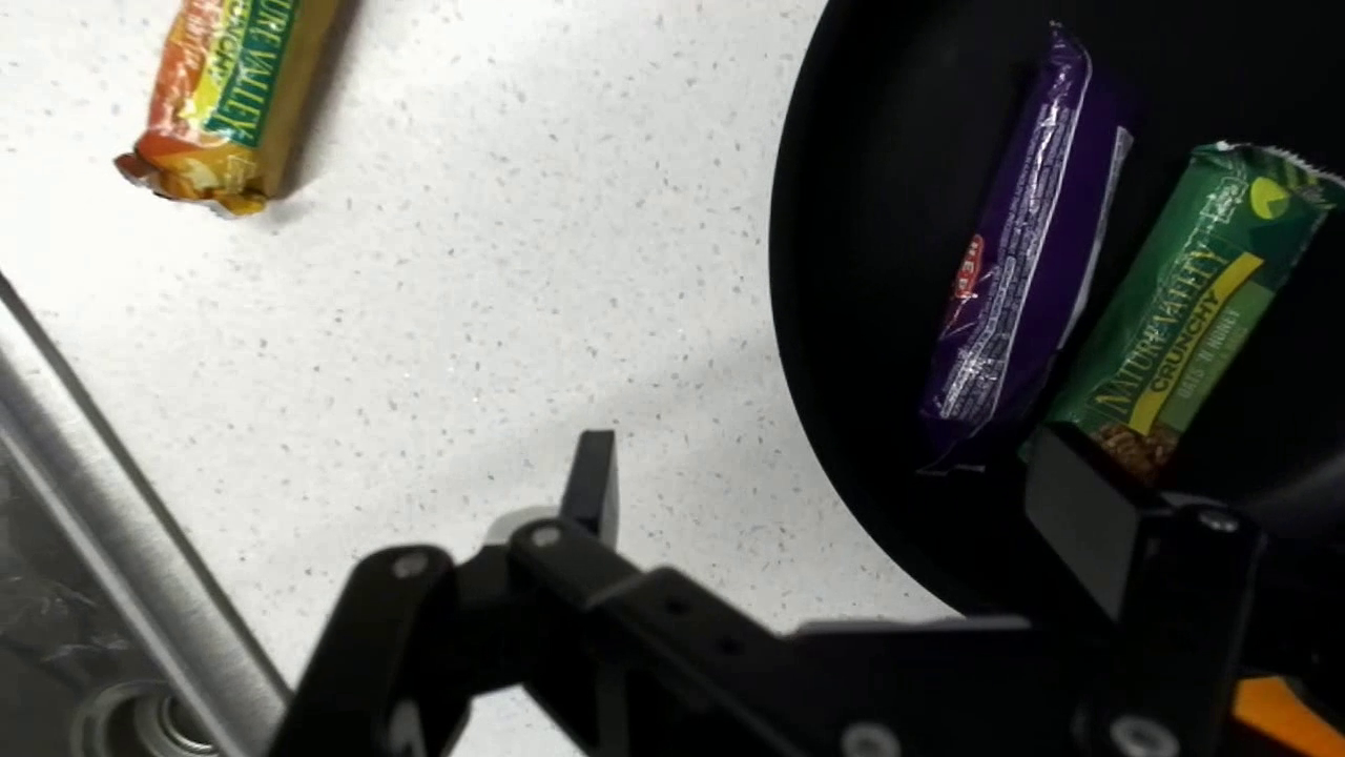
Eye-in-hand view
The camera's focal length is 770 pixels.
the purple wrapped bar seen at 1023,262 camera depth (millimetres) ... 242
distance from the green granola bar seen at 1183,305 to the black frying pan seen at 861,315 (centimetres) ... 10
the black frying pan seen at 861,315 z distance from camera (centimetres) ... 27
